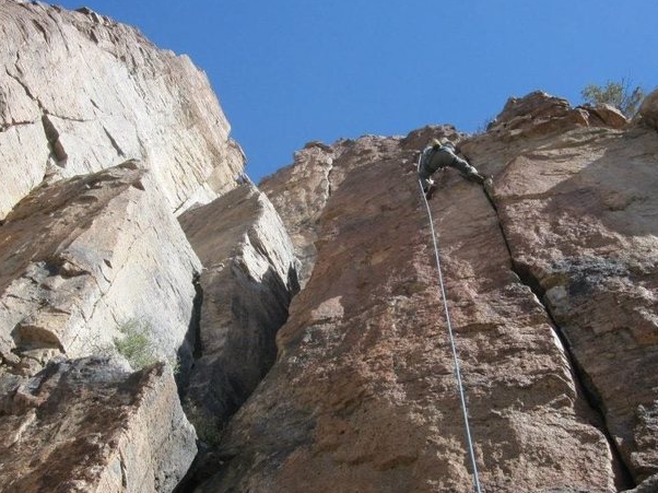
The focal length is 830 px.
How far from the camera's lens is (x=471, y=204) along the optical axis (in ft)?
33.1

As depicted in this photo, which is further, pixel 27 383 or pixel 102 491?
pixel 27 383

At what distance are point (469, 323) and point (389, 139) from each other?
12283 millimetres

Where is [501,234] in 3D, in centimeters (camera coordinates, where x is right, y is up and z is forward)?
(185, 13, 899)

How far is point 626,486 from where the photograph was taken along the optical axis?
561 centimetres

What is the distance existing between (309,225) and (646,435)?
11.6 m

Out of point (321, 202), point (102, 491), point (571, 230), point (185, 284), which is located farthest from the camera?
point (321, 202)

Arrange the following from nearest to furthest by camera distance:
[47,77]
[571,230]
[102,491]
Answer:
[102,491], [571,230], [47,77]

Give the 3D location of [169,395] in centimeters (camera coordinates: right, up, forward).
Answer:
(-132, -123, 684)

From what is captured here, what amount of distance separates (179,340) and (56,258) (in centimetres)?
172

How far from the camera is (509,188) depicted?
9.84m

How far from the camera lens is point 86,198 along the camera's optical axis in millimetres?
10985

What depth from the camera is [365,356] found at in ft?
25.2

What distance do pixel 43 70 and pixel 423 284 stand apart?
9435mm

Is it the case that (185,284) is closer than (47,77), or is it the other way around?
(185,284)

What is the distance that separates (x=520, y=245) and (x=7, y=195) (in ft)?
24.8

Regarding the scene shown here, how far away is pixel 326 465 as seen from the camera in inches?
262

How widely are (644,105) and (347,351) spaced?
5.25m

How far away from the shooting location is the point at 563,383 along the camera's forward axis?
6.47m

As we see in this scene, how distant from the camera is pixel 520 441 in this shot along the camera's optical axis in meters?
6.04

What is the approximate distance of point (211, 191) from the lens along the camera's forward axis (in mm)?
21888

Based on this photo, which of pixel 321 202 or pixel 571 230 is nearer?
pixel 571 230

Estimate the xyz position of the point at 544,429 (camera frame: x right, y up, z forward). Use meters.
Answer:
(1.58, -1.34, 6.10)
